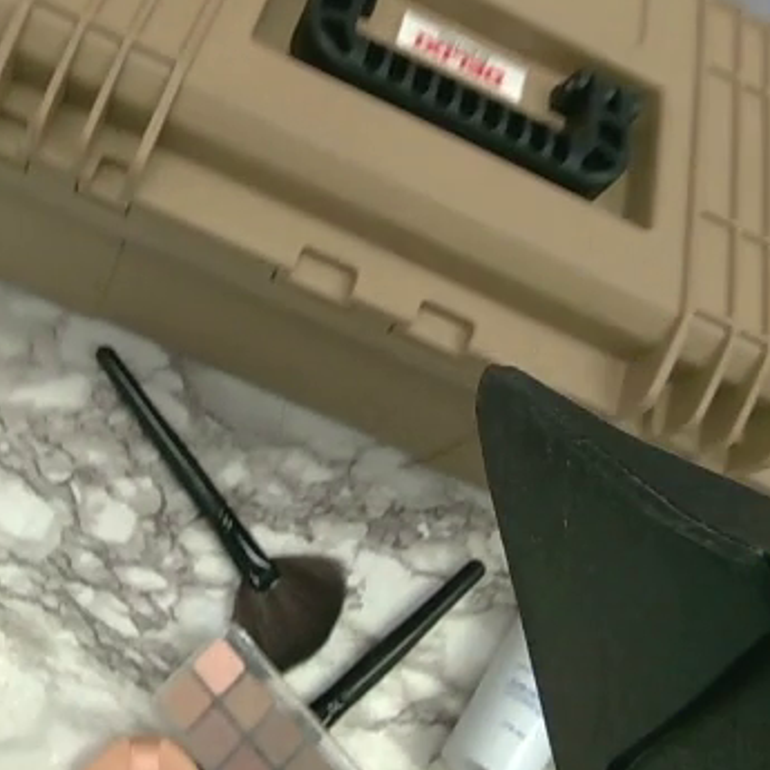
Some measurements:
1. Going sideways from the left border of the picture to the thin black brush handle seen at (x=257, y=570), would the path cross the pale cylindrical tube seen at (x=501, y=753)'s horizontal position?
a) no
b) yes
a
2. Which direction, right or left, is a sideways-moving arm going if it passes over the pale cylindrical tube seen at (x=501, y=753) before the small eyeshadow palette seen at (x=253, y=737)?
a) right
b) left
b
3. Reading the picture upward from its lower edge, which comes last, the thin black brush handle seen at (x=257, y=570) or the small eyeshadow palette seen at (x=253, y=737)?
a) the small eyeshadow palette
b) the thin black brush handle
b
